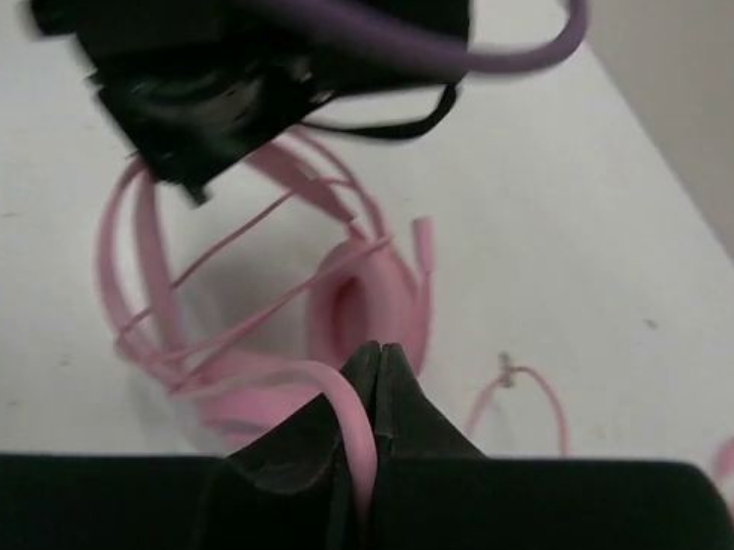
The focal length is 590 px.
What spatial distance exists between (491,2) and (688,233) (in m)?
0.33

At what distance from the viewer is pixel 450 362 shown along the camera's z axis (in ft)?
1.60

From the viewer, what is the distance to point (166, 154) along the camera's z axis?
27.9 centimetres

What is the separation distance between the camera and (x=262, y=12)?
0.16 m

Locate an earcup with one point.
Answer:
[360,305]

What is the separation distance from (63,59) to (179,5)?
0.43 meters

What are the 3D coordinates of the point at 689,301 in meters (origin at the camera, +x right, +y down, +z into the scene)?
(0.326, 0.027, 0.574)

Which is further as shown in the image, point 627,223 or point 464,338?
point 627,223

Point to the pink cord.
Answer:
[348,410]

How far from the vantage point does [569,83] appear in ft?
2.10

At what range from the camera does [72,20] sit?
0.14 meters

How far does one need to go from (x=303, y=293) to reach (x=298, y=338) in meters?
0.04

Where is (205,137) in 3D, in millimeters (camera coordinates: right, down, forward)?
(-72, -61, 268)

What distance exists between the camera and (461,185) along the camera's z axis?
55.3 centimetres

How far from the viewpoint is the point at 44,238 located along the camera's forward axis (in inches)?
17.50

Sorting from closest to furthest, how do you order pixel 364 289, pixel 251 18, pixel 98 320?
pixel 251 18 → pixel 364 289 → pixel 98 320

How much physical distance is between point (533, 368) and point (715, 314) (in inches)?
8.89

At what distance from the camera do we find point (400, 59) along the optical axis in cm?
17.1

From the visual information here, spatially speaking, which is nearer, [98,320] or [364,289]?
[364,289]
